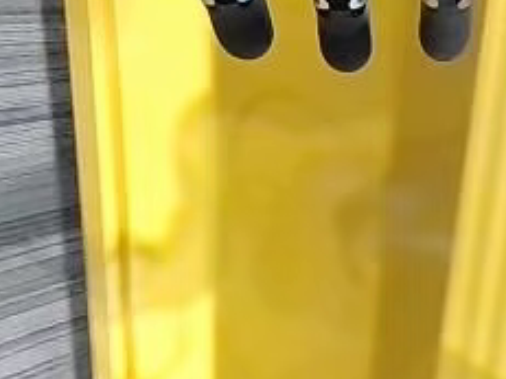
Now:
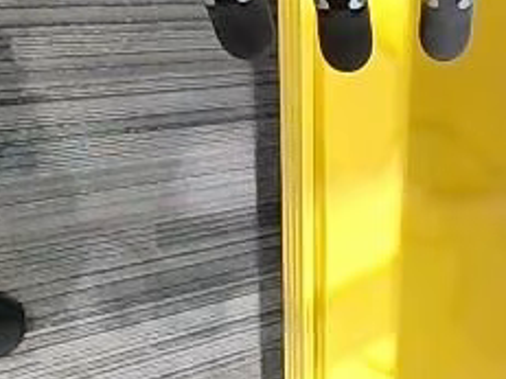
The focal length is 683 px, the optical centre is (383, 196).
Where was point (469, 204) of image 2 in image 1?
[276, 206]
